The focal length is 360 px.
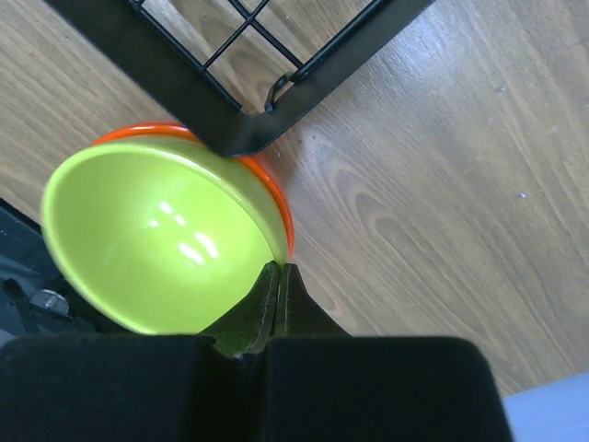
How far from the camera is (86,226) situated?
16.8 cm

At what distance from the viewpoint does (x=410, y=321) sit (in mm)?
290

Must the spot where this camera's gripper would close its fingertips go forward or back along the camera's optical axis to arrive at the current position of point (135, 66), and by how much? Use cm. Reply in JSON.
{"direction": "back", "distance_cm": 2.0}

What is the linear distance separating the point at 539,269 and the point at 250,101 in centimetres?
22.7

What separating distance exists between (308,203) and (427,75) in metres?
0.099

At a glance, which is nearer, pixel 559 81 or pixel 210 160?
pixel 210 160

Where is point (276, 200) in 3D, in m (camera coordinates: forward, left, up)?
(0.164, 0.009, 0.010)

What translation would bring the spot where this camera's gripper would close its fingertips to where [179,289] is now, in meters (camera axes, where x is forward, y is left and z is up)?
(0.044, 0.057, -0.016)

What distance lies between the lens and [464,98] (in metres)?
0.190

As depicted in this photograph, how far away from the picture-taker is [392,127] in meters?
0.201

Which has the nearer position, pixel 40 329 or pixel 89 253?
pixel 89 253

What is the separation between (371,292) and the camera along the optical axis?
0.273m

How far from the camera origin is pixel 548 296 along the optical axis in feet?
0.874

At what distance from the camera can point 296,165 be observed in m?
0.217

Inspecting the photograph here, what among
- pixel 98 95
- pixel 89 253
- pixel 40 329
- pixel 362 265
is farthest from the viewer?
pixel 40 329

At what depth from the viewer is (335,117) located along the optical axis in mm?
199

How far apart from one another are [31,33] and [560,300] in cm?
37.8

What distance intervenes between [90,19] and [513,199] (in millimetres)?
235

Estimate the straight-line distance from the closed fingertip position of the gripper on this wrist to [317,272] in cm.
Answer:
11.9

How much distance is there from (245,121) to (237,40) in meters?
0.045

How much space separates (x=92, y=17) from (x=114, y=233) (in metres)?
0.096

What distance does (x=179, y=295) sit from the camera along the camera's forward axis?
192mm

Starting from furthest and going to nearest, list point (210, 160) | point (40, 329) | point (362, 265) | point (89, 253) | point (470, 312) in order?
1. point (40, 329)
2. point (470, 312)
3. point (362, 265)
4. point (89, 253)
5. point (210, 160)

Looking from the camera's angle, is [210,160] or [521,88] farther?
[521,88]

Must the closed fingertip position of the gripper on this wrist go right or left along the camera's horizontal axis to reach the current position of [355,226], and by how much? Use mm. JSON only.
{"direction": "right", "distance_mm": 45}

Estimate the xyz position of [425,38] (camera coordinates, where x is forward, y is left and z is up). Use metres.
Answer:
(0.175, -0.063, 0.090)

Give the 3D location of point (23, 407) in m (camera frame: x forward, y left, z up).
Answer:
(0.030, 0.023, -0.016)
